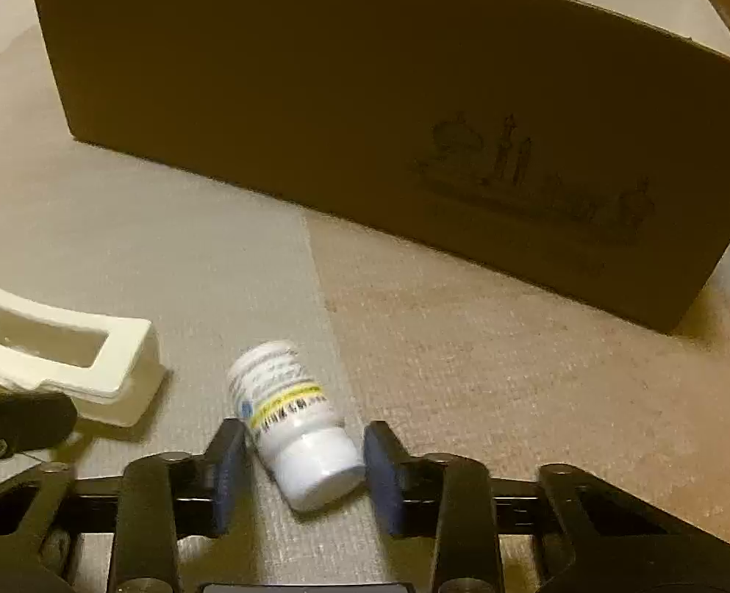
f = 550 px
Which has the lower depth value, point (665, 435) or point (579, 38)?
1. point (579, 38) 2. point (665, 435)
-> 1
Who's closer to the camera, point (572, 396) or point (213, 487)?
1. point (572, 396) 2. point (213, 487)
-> 2
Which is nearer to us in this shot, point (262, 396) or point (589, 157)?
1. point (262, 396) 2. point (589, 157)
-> 1
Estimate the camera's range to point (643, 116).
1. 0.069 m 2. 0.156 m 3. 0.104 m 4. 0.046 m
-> 2
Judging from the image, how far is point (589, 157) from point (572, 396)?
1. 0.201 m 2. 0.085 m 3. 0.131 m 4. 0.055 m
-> 2
